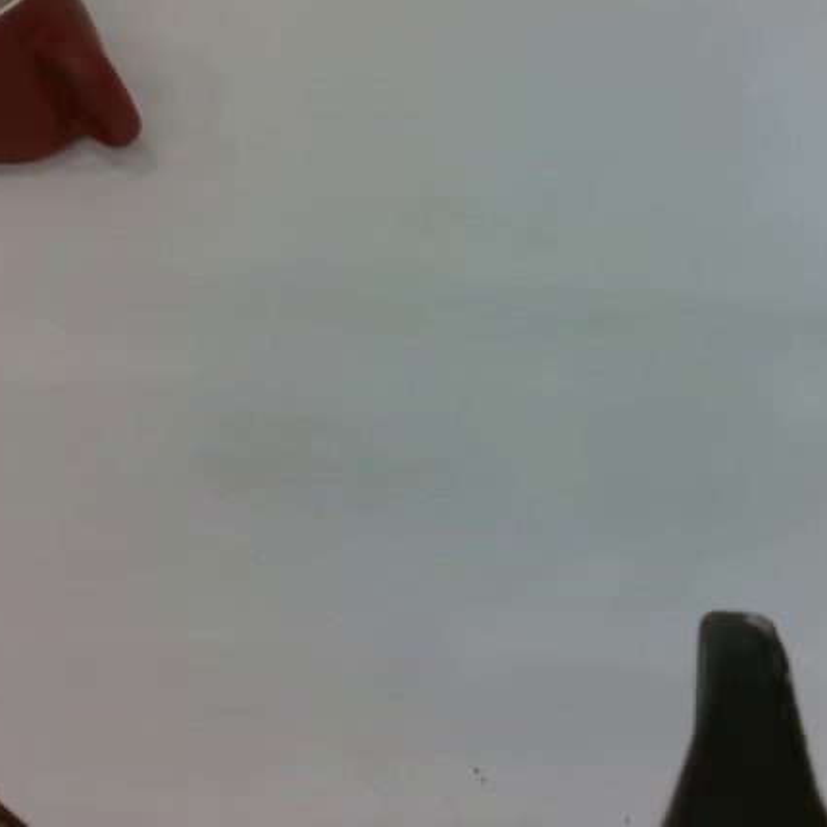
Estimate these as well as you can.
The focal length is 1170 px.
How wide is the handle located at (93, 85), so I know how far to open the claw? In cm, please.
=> 2.3 centimeters
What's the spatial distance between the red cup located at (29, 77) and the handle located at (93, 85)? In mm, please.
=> About 27 millimeters.
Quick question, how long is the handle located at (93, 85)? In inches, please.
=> Around 2.2 inches long.
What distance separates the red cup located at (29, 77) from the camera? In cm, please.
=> That's 52.8 centimeters.
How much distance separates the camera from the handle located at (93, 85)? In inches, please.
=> Around 21.0 inches.
